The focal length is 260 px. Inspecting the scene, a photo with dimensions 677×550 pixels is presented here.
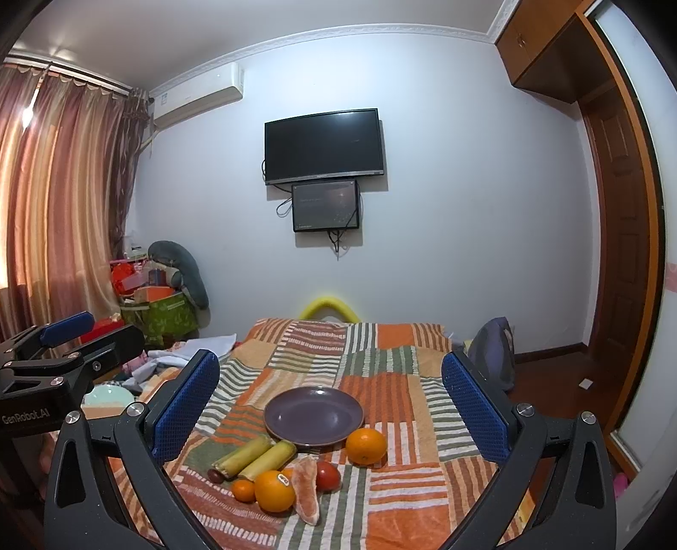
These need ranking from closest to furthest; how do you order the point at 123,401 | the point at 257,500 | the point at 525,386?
the point at 257,500 → the point at 123,401 → the point at 525,386

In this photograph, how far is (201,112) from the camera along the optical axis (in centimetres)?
156.7

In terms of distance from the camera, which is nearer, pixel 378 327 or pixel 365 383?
pixel 365 383

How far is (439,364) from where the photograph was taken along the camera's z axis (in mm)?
654

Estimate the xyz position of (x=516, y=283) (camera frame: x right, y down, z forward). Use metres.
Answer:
(1.174, 0.051, 1.449)

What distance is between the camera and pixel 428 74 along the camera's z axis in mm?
1318

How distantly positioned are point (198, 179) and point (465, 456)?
206.1cm

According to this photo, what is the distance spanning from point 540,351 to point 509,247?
851 mm

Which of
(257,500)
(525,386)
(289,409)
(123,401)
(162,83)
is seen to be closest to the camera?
(257,500)

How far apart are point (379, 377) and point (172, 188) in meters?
1.986

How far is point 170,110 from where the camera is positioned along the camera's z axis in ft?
4.775

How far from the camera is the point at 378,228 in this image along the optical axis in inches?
60.17

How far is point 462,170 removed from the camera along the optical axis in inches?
55.18

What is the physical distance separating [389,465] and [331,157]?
1482 millimetres

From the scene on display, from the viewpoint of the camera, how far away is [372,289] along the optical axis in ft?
5.209

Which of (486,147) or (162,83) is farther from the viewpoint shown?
(162,83)

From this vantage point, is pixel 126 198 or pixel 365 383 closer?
pixel 365 383

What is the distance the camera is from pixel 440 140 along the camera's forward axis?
1.392m

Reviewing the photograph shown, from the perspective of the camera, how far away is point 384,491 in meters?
0.280

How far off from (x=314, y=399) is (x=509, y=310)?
1.531 m

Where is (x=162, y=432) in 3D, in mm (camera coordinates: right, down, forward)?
(-56, 50, 59)

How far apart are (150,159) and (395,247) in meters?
2.120

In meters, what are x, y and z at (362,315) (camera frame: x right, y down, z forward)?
(0.150, 0.249, 1.620)
